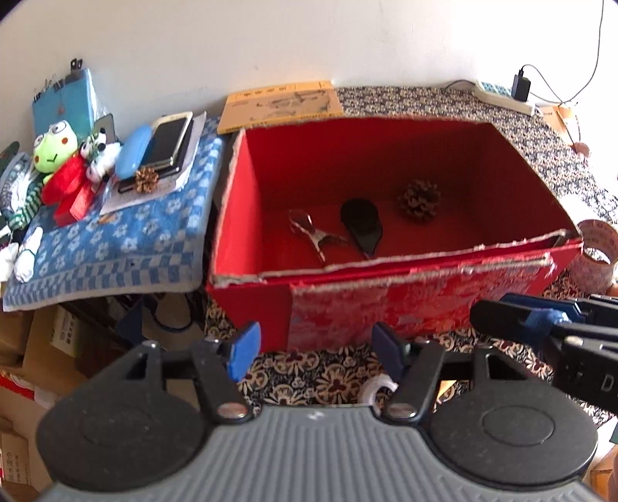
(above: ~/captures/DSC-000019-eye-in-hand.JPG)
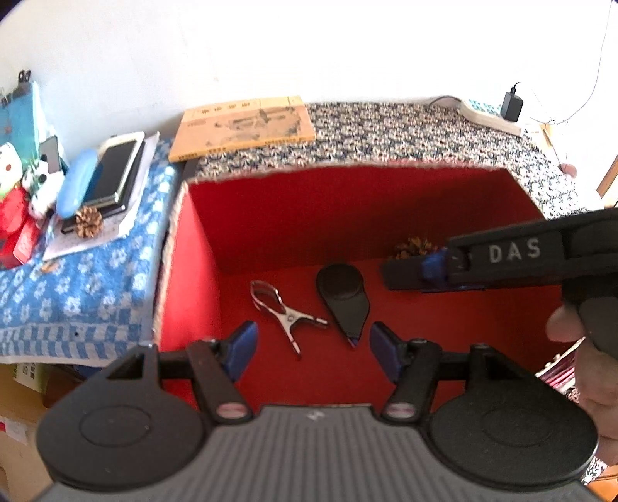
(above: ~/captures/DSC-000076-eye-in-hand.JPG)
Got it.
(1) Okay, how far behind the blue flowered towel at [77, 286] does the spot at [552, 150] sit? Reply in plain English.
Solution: The camera's distance to the spot at [552, 150] is greater than its distance to the blue flowered towel at [77, 286] by 30.2 centimeters.
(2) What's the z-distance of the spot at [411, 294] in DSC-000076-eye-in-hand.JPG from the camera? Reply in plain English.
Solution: The distance from the camera to the spot at [411, 294] in DSC-000076-eye-in-hand.JPG is 27.5 centimeters.
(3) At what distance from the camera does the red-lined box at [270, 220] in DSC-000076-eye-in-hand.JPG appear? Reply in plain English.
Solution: The z-distance from the camera to the red-lined box at [270, 220] in DSC-000076-eye-in-hand.JPG is 23.3 centimeters.
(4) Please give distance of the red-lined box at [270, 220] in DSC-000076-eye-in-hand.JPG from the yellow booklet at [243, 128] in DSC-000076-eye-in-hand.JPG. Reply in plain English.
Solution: The estimated distance from the yellow booklet at [243, 128] in DSC-000076-eye-in-hand.JPG to the red-lined box at [270, 220] in DSC-000076-eye-in-hand.JPG is 30.4 centimeters.
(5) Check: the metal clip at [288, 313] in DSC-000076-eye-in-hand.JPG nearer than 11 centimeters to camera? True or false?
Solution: False
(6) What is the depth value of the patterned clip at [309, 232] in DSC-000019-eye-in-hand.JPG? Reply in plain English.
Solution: The patterned clip at [309, 232] in DSC-000019-eye-in-hand.JPG has a depth from the camera of 32.1 centimeters.
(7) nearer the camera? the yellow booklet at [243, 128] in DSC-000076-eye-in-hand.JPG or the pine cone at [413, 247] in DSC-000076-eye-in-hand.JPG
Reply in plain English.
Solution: Of the yellow booklet at [243, 128] in DSC-000076-eye-in-hand.JPG and the pine cone at [413, 247] in DSC-000076-eye-in-hand.JPG, the one in front from the camera's view is the pine cone.
